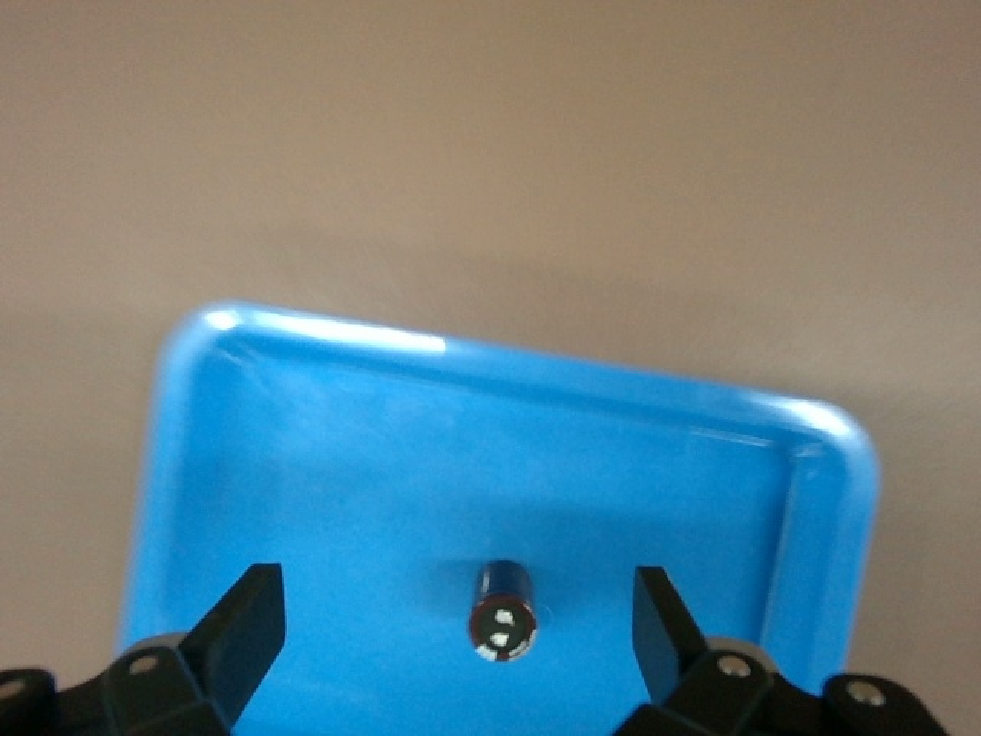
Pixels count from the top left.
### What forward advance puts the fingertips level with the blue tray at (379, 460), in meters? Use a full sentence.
For the fingertips to be even with the blue tray at (379, 460), the arm must advance 0.136 meters.

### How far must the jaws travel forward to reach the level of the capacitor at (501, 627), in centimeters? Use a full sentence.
The fingertips would draw level with the capacitor at (501, 627) after a forward move of 8.4 centimeters.

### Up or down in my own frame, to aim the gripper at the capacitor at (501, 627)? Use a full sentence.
For pointing at the capacitor at (501, 627), the required vertical shift in the tool frame is down.

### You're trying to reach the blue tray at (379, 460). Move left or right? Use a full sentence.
For alignment with the blue tray at (379, 460), the direction of travel is left.

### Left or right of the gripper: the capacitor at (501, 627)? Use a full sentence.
With respect to the fingers, the capacitor at (501, 627) is located on the right.

